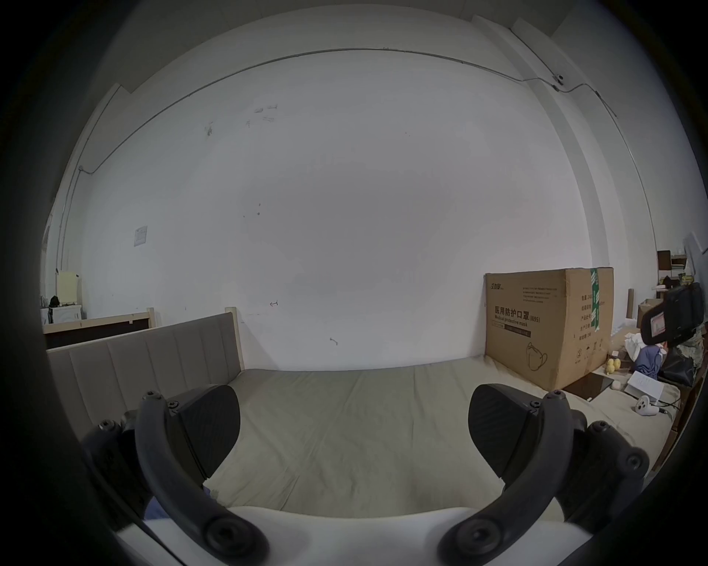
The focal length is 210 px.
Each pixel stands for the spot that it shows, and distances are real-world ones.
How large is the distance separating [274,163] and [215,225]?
55.8cm

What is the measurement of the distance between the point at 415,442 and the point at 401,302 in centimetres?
74.5

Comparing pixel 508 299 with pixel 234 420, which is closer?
pixel 234 420

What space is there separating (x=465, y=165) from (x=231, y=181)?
1570 mm

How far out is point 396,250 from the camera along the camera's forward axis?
3.710 ft

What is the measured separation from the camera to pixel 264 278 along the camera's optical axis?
1138 mm

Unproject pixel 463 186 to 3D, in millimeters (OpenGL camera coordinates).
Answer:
(695, 622, -1123)

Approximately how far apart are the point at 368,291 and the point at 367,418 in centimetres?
65.5

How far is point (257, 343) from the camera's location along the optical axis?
113.7 cm

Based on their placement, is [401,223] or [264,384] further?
[401,223]

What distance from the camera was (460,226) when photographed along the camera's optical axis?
112.4 cm

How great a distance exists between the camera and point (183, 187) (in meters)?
1.141

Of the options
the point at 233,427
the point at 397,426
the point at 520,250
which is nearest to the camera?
the point at 233,427

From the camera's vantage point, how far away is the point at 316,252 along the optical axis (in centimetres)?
113.6

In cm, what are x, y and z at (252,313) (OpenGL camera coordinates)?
(-60.2, -17.6, -113.8)

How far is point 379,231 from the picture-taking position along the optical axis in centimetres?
113.2

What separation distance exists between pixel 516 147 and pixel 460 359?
5.564ft

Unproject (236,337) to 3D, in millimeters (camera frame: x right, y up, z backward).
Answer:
(-703, -324, -1099)

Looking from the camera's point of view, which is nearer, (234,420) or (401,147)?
(234,420)

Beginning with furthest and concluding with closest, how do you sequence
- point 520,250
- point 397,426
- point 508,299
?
1. point 520,250
2. point 508,299
3. point 397,426

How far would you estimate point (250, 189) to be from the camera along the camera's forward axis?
44.85 inches

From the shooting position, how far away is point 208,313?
1.137 metres

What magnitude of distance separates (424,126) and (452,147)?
242 mm
